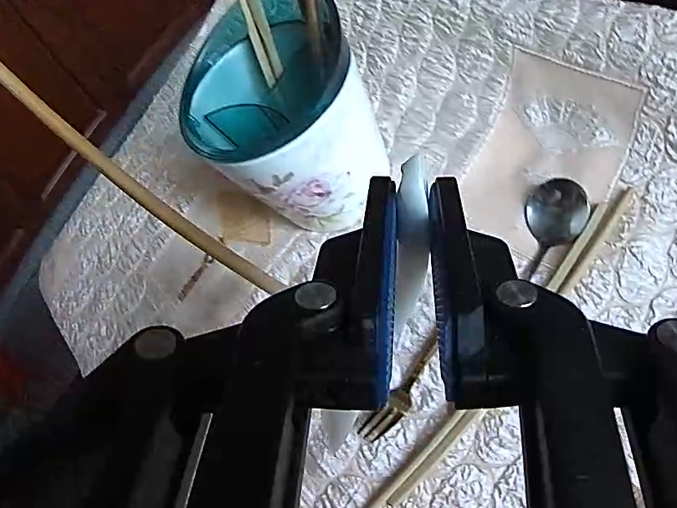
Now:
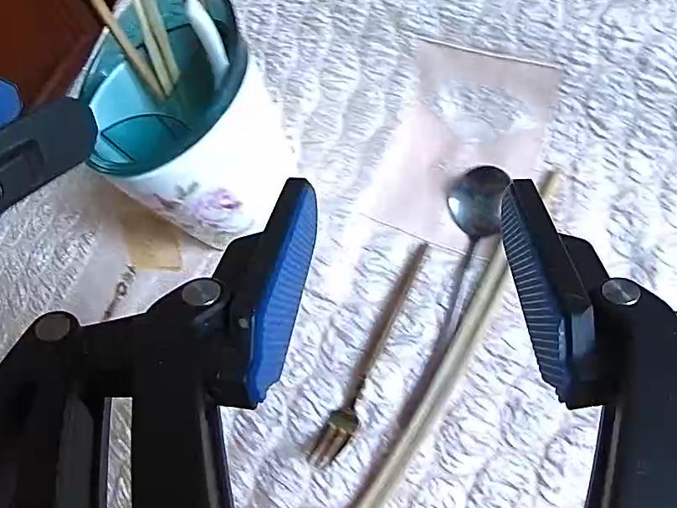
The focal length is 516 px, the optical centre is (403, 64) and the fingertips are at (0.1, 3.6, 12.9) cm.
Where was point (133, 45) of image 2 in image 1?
[238, 38]
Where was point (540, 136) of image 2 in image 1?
[619, 155]
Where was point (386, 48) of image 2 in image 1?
[482, 54]
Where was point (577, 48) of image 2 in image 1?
[663, 72]
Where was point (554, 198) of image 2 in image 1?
[624, 216]
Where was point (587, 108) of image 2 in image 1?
[666, 132]
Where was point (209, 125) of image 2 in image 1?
[310, 121]
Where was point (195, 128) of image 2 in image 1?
[296, 123]
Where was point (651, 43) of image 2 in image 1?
out of view
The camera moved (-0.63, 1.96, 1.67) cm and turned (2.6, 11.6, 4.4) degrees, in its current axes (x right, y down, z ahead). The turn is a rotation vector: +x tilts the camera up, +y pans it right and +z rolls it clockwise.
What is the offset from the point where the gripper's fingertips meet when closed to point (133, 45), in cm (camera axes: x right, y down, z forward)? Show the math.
In image 1: (238, 38)
Lens distortion: significant, but it mostly cancels in the depth
With the camera's turn undone = (238, 38) rotated by (-2.6, -11.6, -4.4) degrees = (113, 78)
Disparity in y = 78 − 45 = 33 px
Pixels from centre = 78 − 64 = 14 px
Depth = (focal length × move down − pixels from centre × move ahead) ÷ disparity = (516 × 1.96 − 14 × 1.67) ÷ 33 = (1011.36 − 23.38) ÷ 33 = 987.98 ÷ 33 = 29.9 cm
Right of the camera ≈ -17.3 cm
Down from the camera ≈ -1.2 cm
Offset = (right, down, depth) − fingertips = (-17.3, -1.2, 29.9) − (0.1, 3.6, 12.9) = (-17.4, -4.8, 17.0) cm
Would the fingertips close on that exact spot? no
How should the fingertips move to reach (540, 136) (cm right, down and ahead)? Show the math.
In image 1: (619, 155)
Lens distortion: too large to triangulate
Estimated depth ≈ 31.7 cm
Right of the camera ≈ 8.7 cm
Down from the camera ≈ 4.6 cm
Offset = (right, down, depth) − fingertips = (8.7, 4.6, 31.7) − (0.1, 3.6, 12.9) = (8.6, 1.0, 18.8) cm
Would the fingertips close on that exact spot? no
